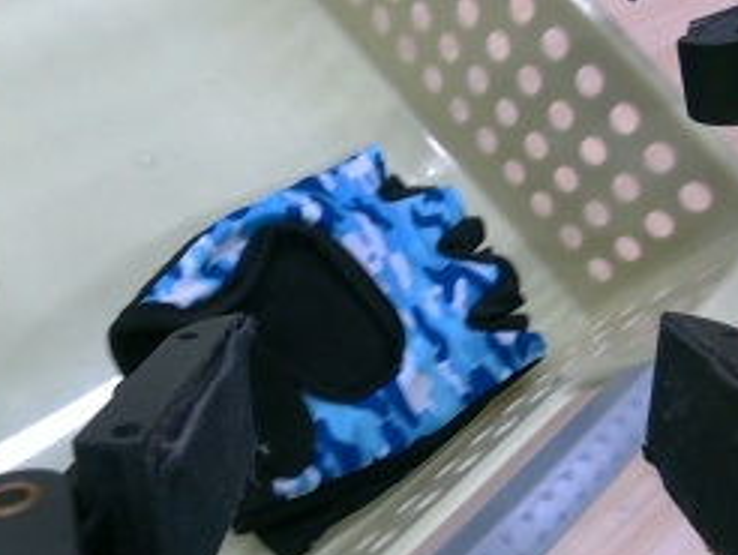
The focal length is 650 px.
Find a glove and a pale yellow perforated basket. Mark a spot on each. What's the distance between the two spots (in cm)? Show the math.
Glove: pixel (361, 271), depth ≈ 19.0 cm
Pale yellow perforated basket: pixel (37, 106), depth ≈ 21.0 cm
Difference across the image ≈ 12.0 cm
Depth difference = 21.0 − 19.0 = 2.0 cm
Total distance = √(difference across the image² + depth difference²) = √(12.0² + 2.0²) = 12.2 cm
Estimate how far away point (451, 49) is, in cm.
21.8
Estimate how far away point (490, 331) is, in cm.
20.1
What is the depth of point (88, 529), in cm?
6.4
